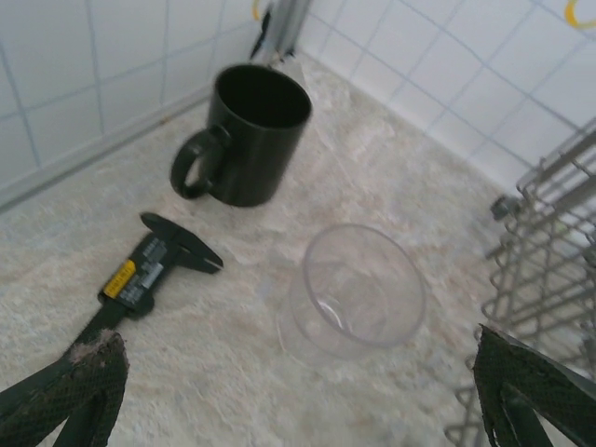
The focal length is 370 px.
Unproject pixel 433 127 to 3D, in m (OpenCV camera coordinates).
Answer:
(0.204, -0.147, 0.544)

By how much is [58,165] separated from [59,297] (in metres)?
0.156

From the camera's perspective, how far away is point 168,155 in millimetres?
345

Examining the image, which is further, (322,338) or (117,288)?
(117,288)

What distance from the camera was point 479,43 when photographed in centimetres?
45.4

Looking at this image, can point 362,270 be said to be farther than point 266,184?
No

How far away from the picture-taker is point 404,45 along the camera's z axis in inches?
19.63

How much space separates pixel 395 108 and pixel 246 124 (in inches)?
14.32

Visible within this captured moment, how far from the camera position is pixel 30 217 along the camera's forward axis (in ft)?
0.878

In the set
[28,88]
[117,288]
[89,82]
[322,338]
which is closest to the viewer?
[322,338]

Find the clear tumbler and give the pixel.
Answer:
(354,293)

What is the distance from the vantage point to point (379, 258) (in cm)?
26.1

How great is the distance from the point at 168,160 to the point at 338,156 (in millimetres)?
193

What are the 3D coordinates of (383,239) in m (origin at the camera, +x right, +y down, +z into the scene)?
(0.059, 0.010, 0.250)

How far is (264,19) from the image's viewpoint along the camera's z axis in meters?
0.513

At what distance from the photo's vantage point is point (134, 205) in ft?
0.993

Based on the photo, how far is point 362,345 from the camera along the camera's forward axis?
0.657 feet
